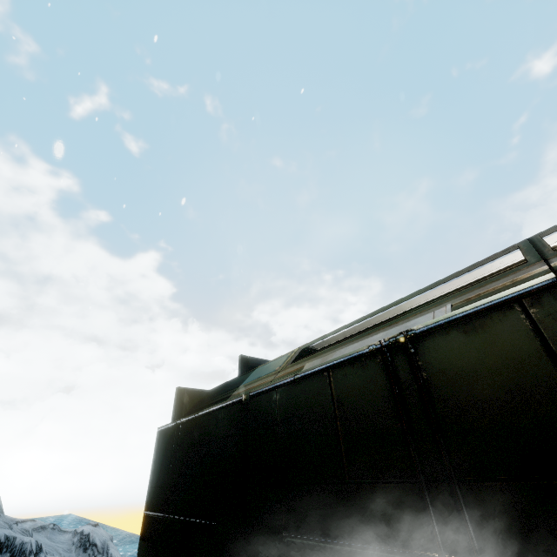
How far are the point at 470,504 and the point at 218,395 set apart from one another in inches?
203

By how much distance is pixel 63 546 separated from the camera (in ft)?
28.1

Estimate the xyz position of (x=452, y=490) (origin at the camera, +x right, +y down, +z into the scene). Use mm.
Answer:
(1161, 1410, 1853)

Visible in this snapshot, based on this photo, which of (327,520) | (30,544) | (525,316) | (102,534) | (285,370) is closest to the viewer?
(525,316)

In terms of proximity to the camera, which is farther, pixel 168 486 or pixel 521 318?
pixel 168 486

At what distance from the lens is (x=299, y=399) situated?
3.18 metres

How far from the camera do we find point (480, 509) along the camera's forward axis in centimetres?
172

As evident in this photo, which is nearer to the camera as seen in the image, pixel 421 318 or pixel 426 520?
pixel 426 520

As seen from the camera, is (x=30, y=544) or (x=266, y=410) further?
(x=30, y=544)

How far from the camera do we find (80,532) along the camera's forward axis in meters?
9.27

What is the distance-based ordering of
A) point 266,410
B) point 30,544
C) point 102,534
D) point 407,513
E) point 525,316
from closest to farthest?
point 525,316, point 407,513, point 266,410, point 30,544, point 102,534

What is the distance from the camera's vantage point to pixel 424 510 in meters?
1.94

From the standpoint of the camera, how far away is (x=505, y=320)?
1.92 m

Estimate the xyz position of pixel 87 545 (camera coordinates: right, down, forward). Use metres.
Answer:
(-5.83, 8.13, 8.49)

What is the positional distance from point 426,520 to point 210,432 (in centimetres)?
341

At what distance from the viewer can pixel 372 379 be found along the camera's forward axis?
2.56m

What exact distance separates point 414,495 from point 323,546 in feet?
3.45

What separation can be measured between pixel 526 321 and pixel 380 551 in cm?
196

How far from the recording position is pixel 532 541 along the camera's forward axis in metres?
1.52

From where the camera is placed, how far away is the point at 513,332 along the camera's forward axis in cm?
187

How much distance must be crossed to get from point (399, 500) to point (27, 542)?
30.2 feet

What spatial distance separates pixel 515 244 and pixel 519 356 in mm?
1788

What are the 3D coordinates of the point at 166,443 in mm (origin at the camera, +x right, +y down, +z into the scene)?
(-2265, 3340, 5641)
